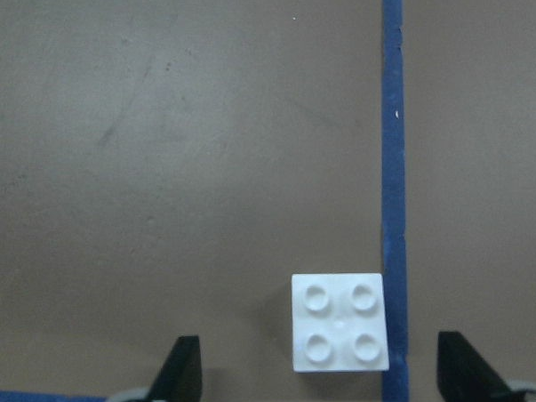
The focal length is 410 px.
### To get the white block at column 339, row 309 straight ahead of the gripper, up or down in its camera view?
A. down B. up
B.

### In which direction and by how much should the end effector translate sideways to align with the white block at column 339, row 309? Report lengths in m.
right by 0.006 meters

